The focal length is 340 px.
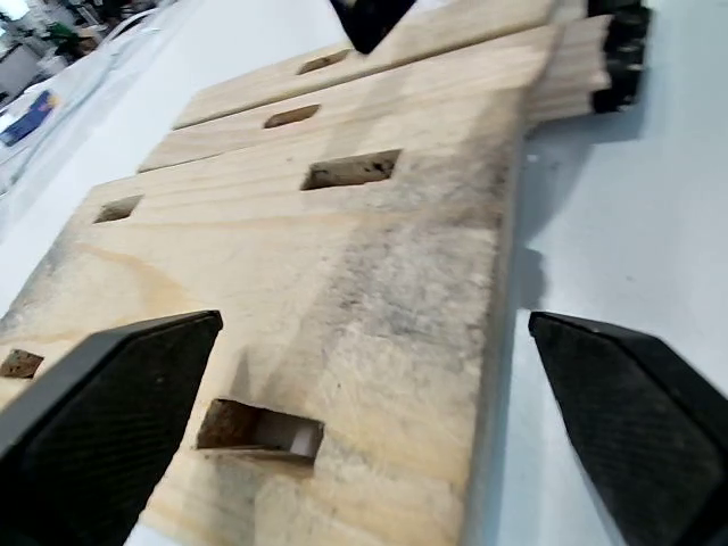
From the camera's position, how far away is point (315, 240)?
110mm

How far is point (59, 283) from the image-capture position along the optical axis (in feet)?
0.497

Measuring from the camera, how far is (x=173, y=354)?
79 mm

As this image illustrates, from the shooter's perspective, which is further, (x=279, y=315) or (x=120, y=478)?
(x=279, y=315)

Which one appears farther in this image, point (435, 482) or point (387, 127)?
point (387, 127)

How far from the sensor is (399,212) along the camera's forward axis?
0.103 m

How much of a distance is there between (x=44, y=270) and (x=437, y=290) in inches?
7.50

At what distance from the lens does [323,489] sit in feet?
0.236

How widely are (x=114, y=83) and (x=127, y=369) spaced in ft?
1.936

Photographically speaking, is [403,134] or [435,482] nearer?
[435,482]

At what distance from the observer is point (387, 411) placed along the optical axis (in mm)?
76

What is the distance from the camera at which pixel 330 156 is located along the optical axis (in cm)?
13.0

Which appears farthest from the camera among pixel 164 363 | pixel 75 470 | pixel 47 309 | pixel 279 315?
pixel 47 309

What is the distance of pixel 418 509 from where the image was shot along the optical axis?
74 millimetres

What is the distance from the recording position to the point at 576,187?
13.3 cm

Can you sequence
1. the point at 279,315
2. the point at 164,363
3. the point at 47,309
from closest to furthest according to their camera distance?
1. the point at 164,363
2. the point at 279,315
3. the point at 47,309

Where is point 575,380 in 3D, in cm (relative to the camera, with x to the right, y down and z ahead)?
(4.8, 2.0, 8.1)

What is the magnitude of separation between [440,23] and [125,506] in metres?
0.218

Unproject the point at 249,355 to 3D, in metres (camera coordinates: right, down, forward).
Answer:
(-0.034, 0.017, 0.098)

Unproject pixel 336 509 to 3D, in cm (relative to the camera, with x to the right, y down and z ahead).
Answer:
(-0.7, 4.3, 6.9)

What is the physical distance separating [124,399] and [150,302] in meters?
0.071

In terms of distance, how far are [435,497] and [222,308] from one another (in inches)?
3.22

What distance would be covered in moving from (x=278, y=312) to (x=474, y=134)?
0.084 m
